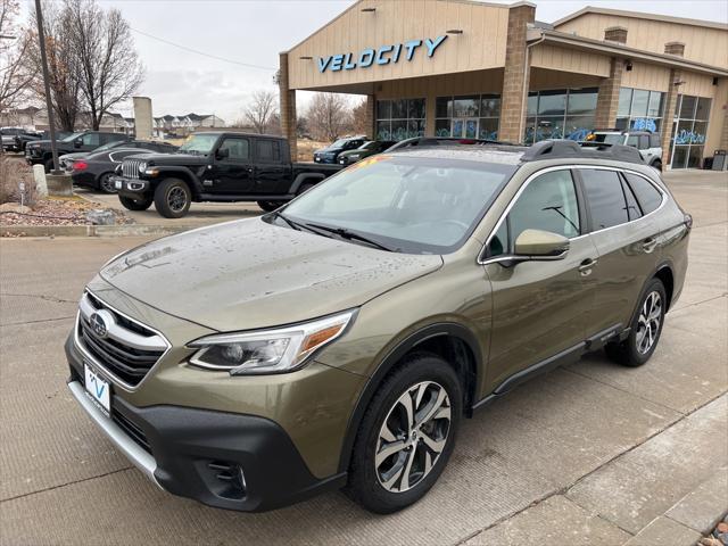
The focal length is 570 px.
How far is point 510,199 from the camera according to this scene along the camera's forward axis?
314cm

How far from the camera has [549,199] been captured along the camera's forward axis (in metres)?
3.49

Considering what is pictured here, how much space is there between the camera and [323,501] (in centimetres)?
276

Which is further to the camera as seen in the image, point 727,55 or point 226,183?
point 727,55

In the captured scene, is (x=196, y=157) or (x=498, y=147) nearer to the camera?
(x=498, y=147)

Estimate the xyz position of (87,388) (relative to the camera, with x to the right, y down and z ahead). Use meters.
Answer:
(-1.28, 0.53, 2.63)

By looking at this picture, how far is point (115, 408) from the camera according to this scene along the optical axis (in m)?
2.36

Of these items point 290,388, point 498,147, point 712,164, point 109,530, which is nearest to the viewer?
point 290,388

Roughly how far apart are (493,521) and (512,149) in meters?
2.27

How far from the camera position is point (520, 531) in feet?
8.65

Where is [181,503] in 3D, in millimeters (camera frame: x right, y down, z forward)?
(-861, 1087, 2686)

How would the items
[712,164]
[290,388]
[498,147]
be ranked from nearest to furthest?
1. [290,388]
2. [498,147]
3. [712,164]

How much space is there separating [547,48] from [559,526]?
59.4ft

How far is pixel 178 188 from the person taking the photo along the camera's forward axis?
11555mm

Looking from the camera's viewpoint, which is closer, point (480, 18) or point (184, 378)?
point (184, 378)

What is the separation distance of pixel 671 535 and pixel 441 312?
4.89 feet

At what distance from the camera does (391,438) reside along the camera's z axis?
8.35 ft

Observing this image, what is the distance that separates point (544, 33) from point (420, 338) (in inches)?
650

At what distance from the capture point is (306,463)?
2184 millimetres

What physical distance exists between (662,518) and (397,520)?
1.29m

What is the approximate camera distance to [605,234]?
12.5ft

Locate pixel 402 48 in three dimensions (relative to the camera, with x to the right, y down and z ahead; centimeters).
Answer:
(143, -842, 2133)

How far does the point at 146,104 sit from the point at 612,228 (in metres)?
42.8
